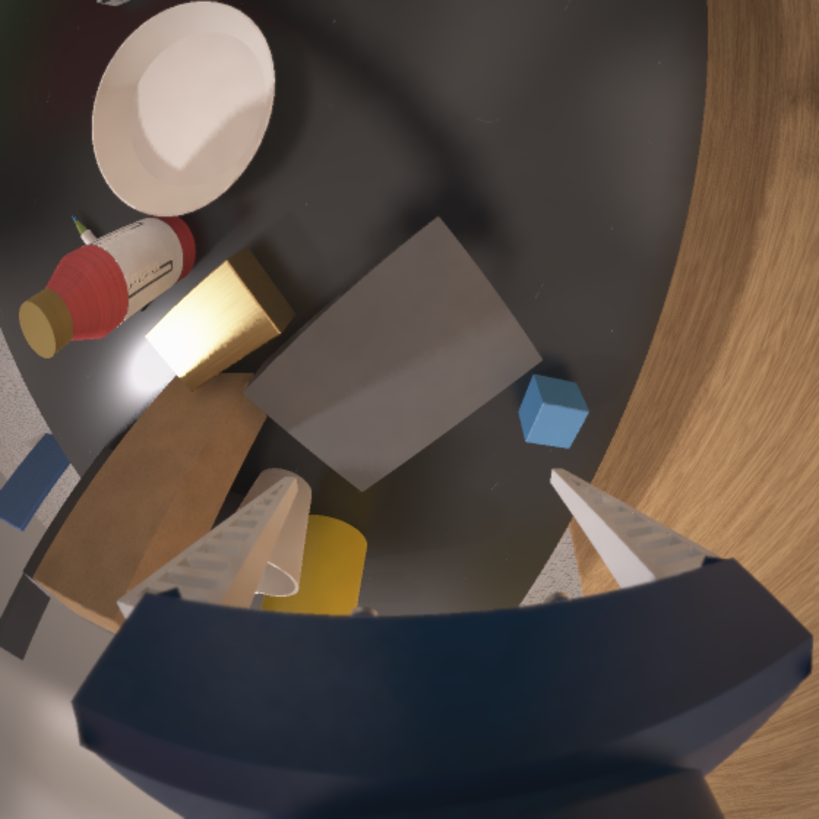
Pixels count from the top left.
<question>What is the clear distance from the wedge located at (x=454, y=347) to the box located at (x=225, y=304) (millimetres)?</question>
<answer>9</answer>
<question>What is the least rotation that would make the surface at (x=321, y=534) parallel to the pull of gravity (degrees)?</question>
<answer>0</answer>
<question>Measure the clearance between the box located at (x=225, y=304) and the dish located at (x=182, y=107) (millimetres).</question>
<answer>33</answer>
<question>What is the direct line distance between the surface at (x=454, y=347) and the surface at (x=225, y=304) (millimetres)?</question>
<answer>137</answer>
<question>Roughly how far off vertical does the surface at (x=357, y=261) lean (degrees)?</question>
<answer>90</answer>
